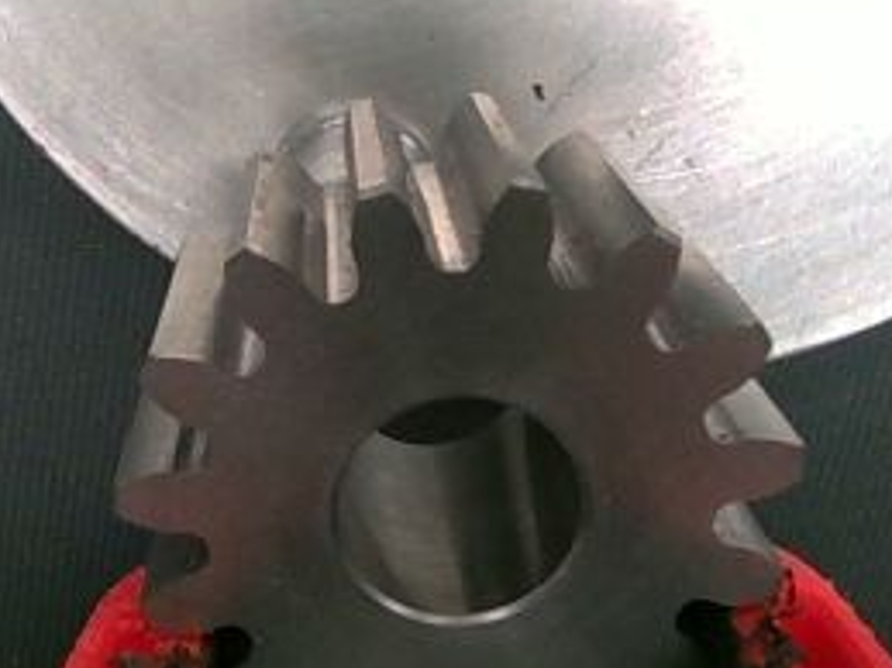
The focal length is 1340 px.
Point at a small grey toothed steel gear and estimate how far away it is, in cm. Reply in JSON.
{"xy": [542, 346], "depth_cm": 7.5}
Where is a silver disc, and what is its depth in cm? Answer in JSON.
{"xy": [862, 77], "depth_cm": 12.2}
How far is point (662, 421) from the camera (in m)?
0.077
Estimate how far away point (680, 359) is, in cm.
7.5
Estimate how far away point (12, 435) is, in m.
0.138
